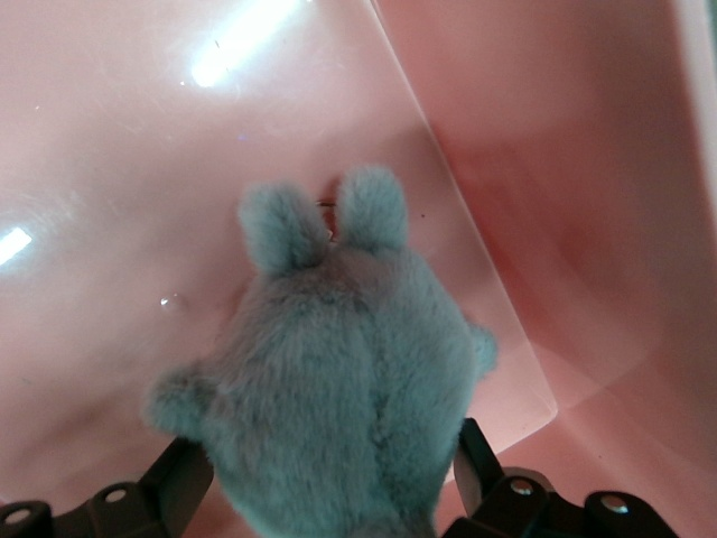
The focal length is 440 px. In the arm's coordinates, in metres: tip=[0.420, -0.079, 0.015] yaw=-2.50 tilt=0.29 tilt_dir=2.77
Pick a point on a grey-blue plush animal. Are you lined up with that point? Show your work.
Grey-blue plush animal: at (336, 380)
Spot straight below the gripper: (327, 395)
Gap right in the image ≈ -0.001 m
Gap up in the image ≈ 0.046 m
Image right, in the arm's axes = (cos(yaw), sin(yaw)) = (cos(-2.50), sin(-2.50)) = (-0.801, -0.598)
Image up, in the arm's axes = (-sin(yaw), cos(yaw)) = (0.598, -0.801)
Move = gap right × image right + gap up × image up = -0.001 × (-0.801, -0.598) + 0.046 × (0.598, -0.801) = (0.028, -0.036) m
Target = tip + move = (0.420, -0.079) + (0.028, -0.036) = (0.448, -0.115) m
Distance to move = √(0.028² + (-0.036)²) = 0.046 m
Lined up (within 0.02 m)? 0.046 ≥ 0.02, so no
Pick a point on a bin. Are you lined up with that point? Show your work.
Bin: at (584, 136)
Spot straight below the gripper: (327, 395)
Gap right in the image ≈ 0.044 m
Gap up in the image ≈ 0.108 m
Image right, in the arm's axes = (cos(yaw), sin(yaw)) = (cos(-2.50), sin(-2.50)) = (-0.801, -0.598)
Image up, in the arm's axes = (-sin(yaw), cos(yaw)) = (0.598, -0.801)
Move = gap right × image right + gap up × image up = 0.044 × (-0.801, -0.598) + 0.108 × (0.598, -0.801) = (0.029, -0.113) m
Target = tip + move = (0.420, -0.079) + (0.029, -0.113) = (0.449, -0.192) m
Distance to move = √(0.029² + (-0.113)²) = 0.117 m
Lined up (within 0.02 m)? 0.117 ≥ 0.02, so no
